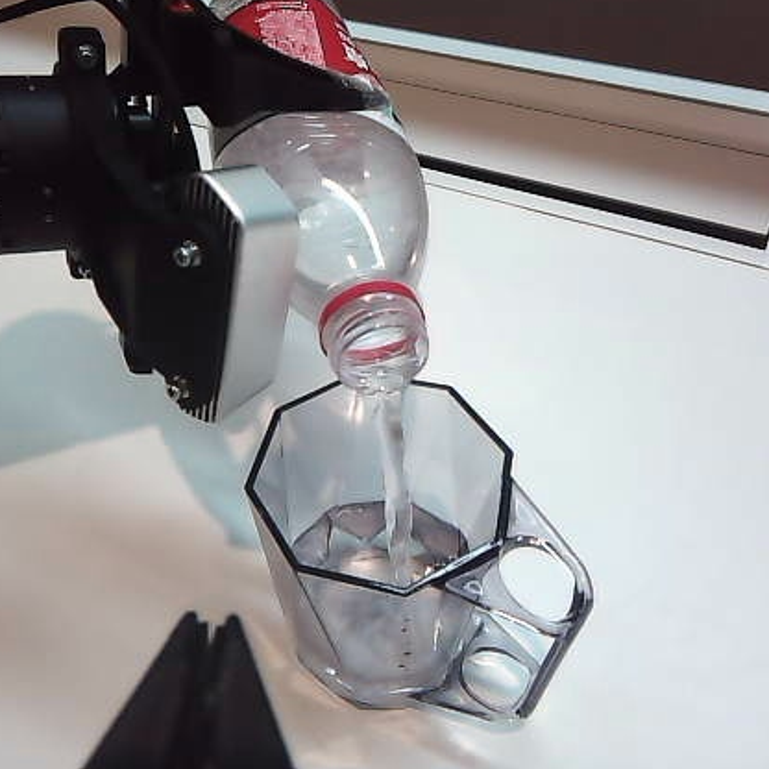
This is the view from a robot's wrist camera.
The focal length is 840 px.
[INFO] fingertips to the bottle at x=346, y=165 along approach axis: 16.3 cm.
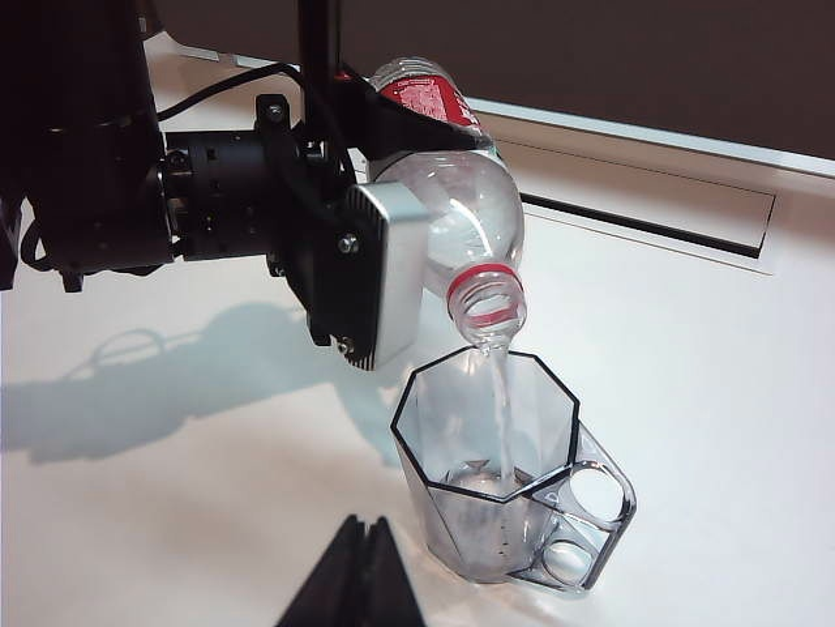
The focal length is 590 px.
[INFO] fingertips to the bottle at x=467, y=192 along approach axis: 17.8 cm.
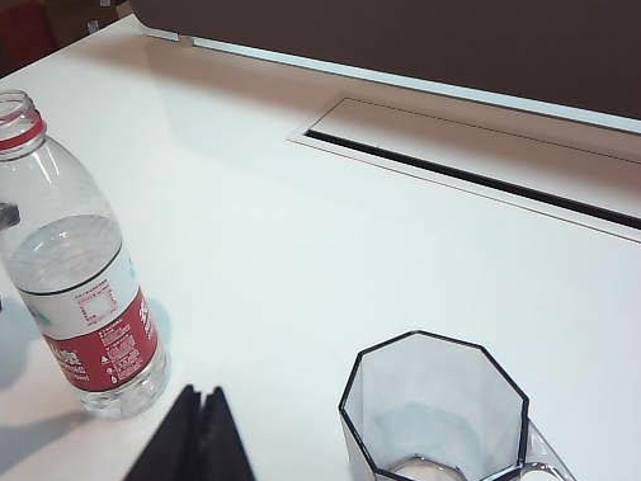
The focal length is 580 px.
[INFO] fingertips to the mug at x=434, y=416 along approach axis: 14.5 cm.
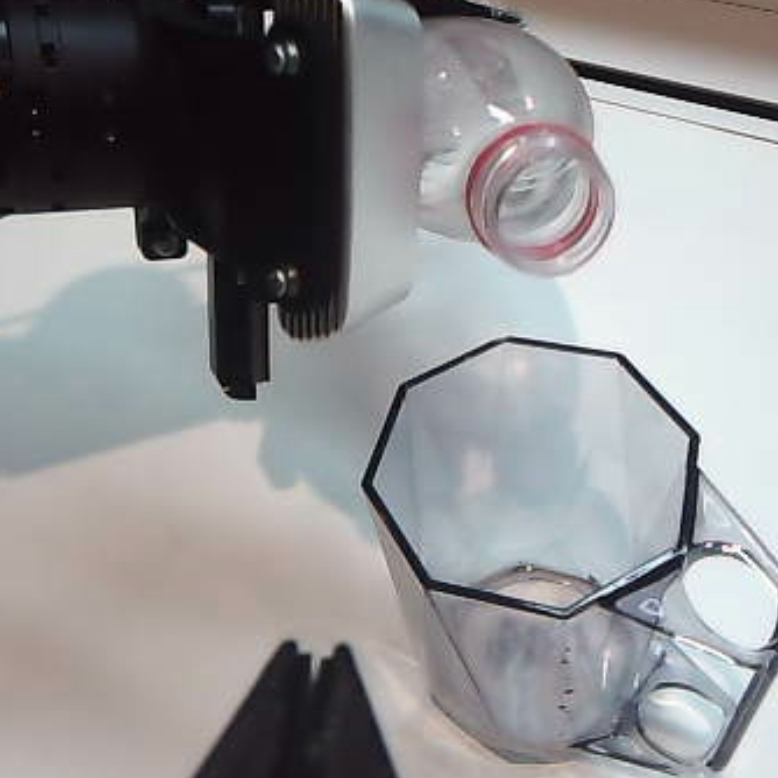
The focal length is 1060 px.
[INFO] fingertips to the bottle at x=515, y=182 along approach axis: 15.0 cm.
